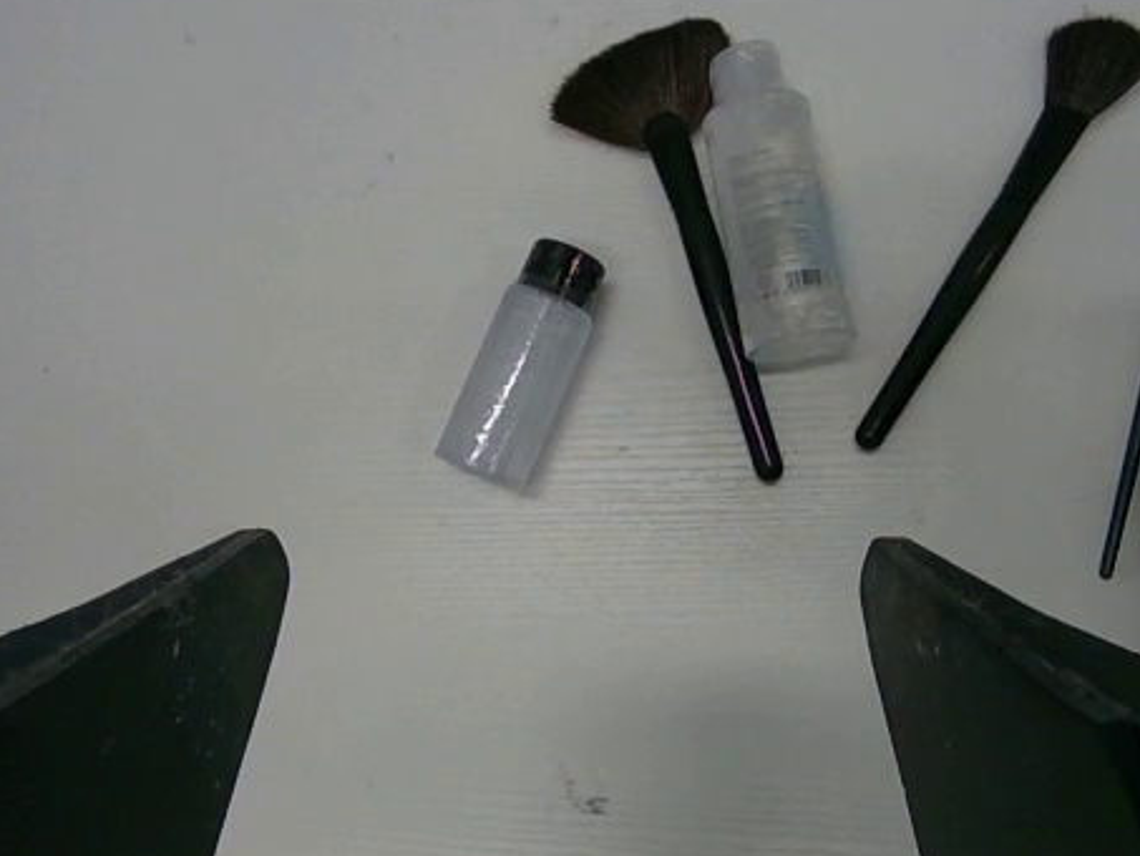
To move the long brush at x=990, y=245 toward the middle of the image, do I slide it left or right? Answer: Left.
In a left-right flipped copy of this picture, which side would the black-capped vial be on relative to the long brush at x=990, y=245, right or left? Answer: Right.
